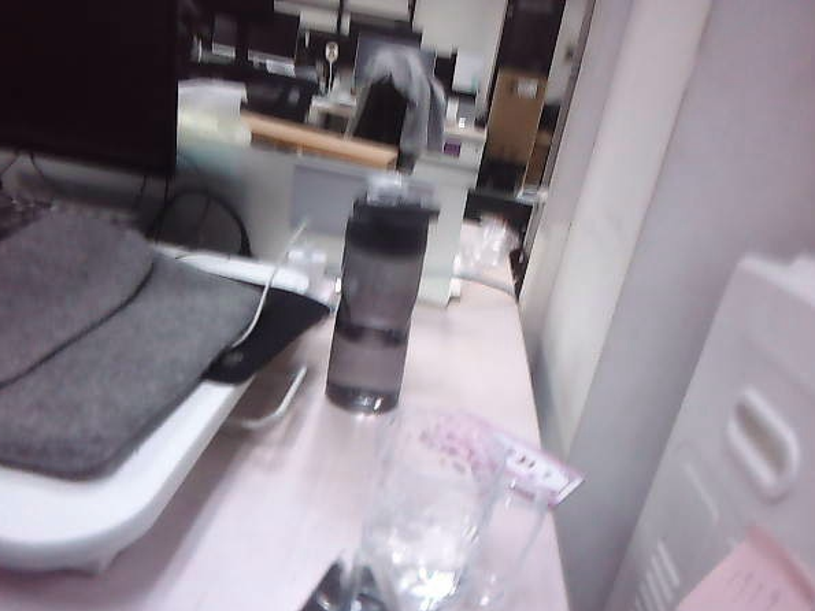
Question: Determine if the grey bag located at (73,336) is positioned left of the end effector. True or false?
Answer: True.

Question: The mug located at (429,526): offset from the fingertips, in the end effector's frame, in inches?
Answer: Measured from the fingertips in the end effector's frame, the mug located at (429,526) lies 0.8 inches to the right, 7.2 inches down and 7.3 inches forward.

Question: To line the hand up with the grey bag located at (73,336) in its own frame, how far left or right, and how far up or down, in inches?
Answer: The alignment correction needed for the grey bag located at (73,336) in the gripper frame is 9.3 inches to the left and 5.7 inches down.

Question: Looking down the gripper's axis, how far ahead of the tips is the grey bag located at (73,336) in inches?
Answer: 13.0 inches from the fingertips.

